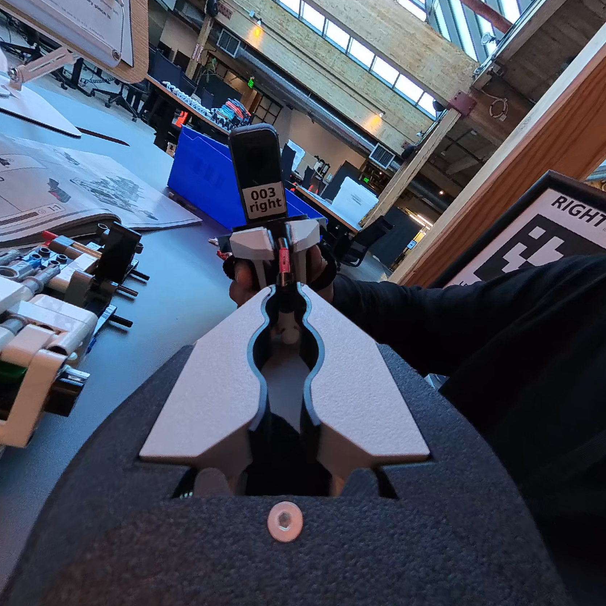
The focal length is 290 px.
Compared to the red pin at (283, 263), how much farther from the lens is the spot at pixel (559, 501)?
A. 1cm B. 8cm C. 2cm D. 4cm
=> B. 8cm
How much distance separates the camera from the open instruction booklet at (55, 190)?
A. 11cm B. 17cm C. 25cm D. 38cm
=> C. 25cm
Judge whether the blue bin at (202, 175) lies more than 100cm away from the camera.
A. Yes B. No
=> B. No
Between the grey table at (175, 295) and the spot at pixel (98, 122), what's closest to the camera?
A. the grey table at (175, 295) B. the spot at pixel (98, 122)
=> A. the grey table at (175, 295)
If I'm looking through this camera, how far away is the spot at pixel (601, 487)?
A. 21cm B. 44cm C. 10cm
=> A. 21cm
